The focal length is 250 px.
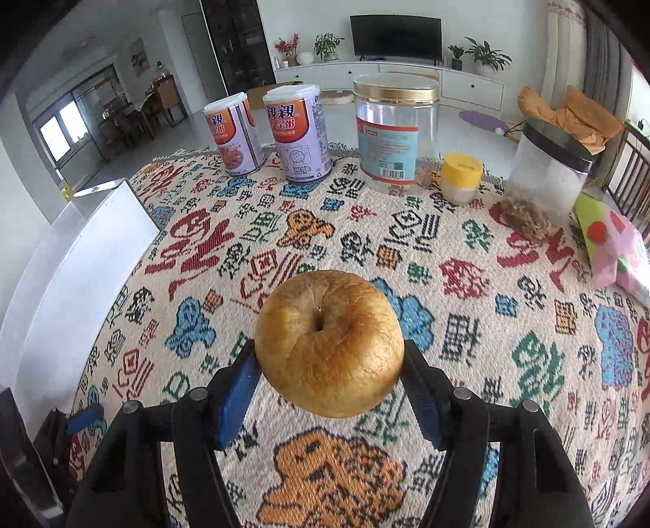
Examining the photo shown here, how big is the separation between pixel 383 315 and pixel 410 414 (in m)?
0.10

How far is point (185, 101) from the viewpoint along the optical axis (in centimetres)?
270.1

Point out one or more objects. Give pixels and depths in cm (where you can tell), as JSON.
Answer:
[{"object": "yellow-brown apple", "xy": [329, 343], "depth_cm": 8.1}, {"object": "pink snack bag", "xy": [614, 244]}, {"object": "small yellow-capped jar", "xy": [461, 177], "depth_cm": 21.4}, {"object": "gold lid", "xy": [397, 95], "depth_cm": 17.4}, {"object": "black-lidded container", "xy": [549, 171]}]

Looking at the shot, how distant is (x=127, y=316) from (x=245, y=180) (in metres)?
0.24

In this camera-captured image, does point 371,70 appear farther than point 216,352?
Yes

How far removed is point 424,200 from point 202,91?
4.48 m

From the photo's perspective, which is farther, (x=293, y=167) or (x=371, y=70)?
(x=371, y=70)

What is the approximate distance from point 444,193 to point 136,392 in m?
0.38

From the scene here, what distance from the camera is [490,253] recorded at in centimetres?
20.1

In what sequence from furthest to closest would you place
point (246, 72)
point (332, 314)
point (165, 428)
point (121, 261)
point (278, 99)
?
point (246, 72) → point (121, 261) → point (278, 99) → point (332, 314) → point (165, 428)

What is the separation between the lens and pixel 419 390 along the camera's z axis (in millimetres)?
77

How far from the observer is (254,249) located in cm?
23.9

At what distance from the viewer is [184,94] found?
2.58 m

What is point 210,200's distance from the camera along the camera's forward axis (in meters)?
0.30

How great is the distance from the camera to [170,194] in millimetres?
348

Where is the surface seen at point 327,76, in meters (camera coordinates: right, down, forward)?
(-0.015, -2.030, 1.898)

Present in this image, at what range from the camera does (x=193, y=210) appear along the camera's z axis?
0.30 meters

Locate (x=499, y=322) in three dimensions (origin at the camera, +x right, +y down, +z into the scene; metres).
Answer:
(0.135, 0.034, 0.163)
